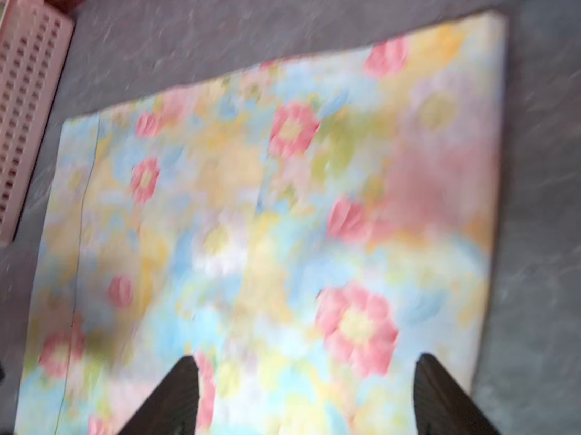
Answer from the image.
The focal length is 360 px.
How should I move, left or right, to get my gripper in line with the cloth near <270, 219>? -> Left.
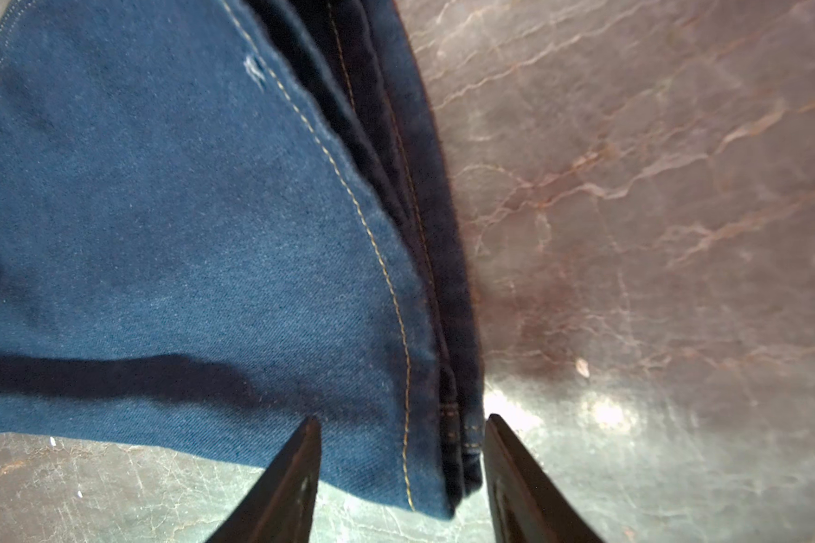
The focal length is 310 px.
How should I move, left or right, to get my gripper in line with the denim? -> Left.
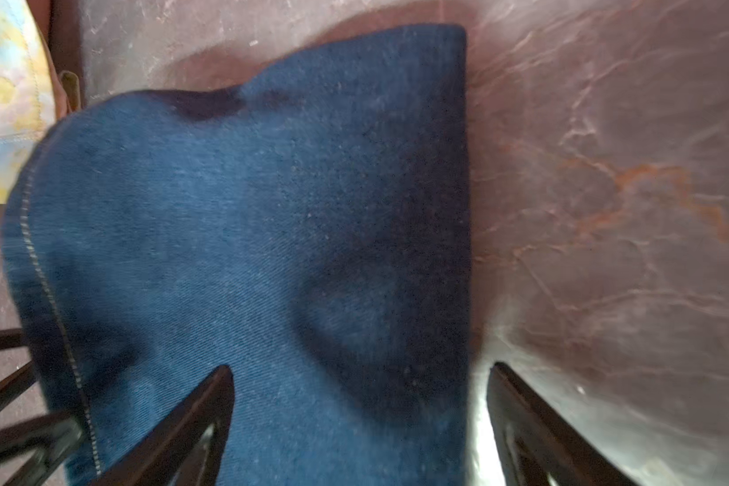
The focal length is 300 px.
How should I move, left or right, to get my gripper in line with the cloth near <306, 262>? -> Left.
